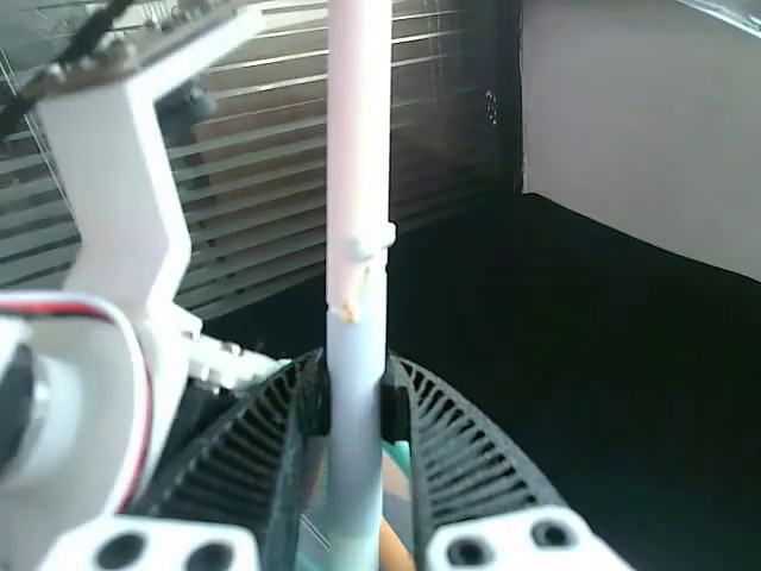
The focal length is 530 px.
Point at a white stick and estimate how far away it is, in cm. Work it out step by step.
Pixel: (360, 232)
Edges: (327, 285), (385, 285)
Size in the image = 385 − 327 = 58 px
True size ≈ 1.4 cm
Depth = focal length × true size / size in the image = 530 × 1.4 / 58 = 12.8 cm
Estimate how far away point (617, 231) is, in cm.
67.0
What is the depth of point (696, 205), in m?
0.53
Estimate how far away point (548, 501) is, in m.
0.09
